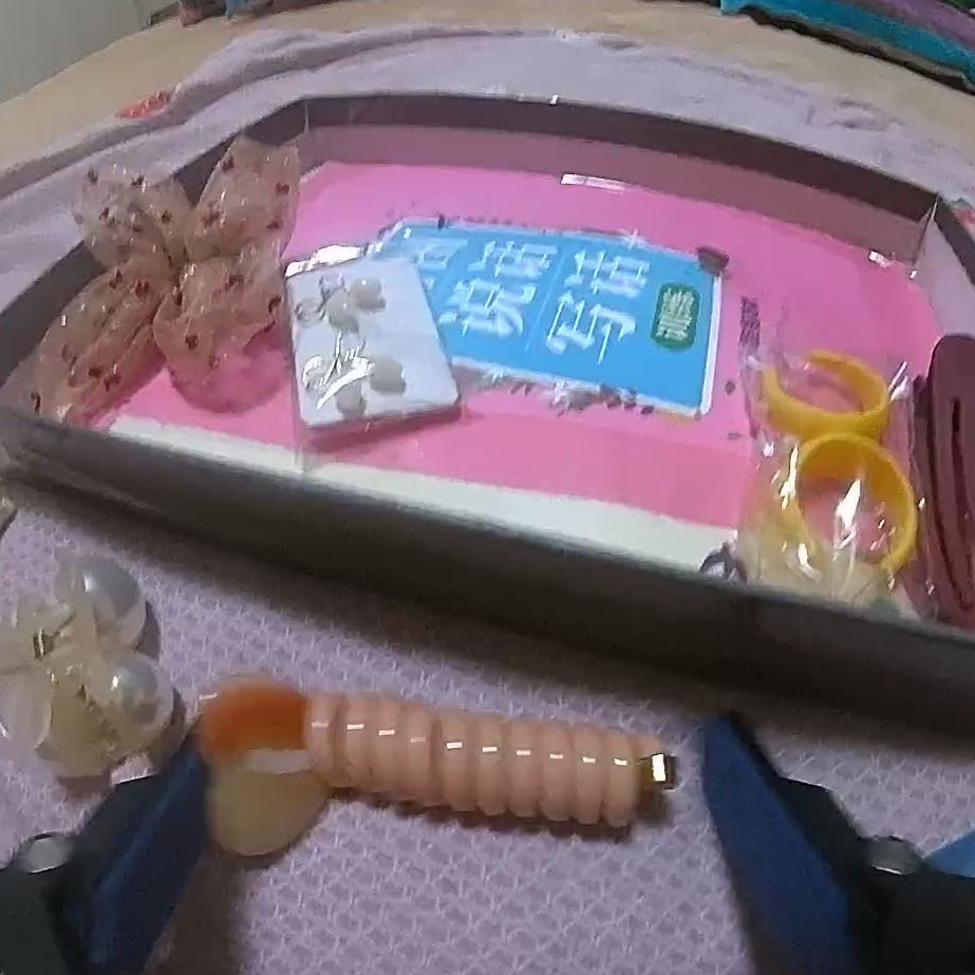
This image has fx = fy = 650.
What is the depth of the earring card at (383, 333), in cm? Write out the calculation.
Real size ≈ 4.0 cm
Endpoints: (290, 344), (436, 327)
Size in pixels = sqrt((436 - 290)^2 + (344 - 327)^2) = 147 px
Depth = focal length * real size / size in pixels = 650 * 4.0 / 147 = 17.7 cm
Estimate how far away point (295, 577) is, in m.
0.136
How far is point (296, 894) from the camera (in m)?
0.100
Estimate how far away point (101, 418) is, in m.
0.175
